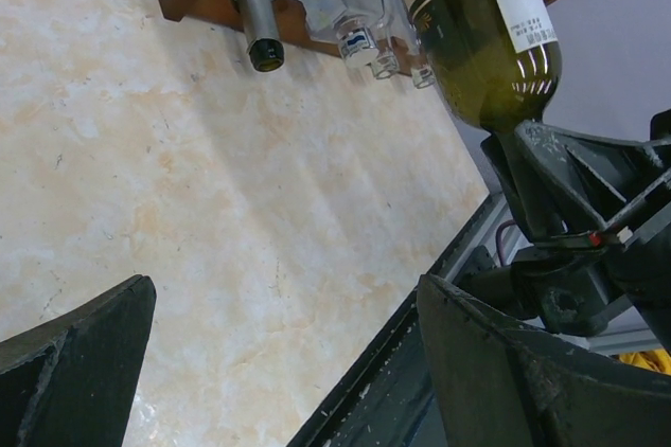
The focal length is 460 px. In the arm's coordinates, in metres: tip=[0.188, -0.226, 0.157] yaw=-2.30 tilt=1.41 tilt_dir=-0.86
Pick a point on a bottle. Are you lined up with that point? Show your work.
Bottle: pixel (477, 13)
Where the gripper would land, going straight down: (116, 363)
Gap right in the image ≈ 0.114 m
Gap up in the image ≈ 0.190 m
Image right, in the arm's axes = (cos(yaw), sin(yaw)) = (cos(-2.30), sin(-2.30)) = (-0.666, -0.746)
Image up, in the arm's axes = (-sin(yaw), cos(yaw)) = (0.746, -0.666)
Move = gap right * image right + gap up * image up = 0.114 * (-0.666, -0.746) + 0.190 * (0.746, -0.666) = (0.066, -0.212) m
Target = tip + move = (0.188, -0.226) + (0.066, -0.212) = (0.254, -0.438) m
Distance to move = sqrt(0.066^2 + (-0.212)^2) = 0.222 m
Lined up (within 0.02 m)? 0.222 >= 0.02, so no
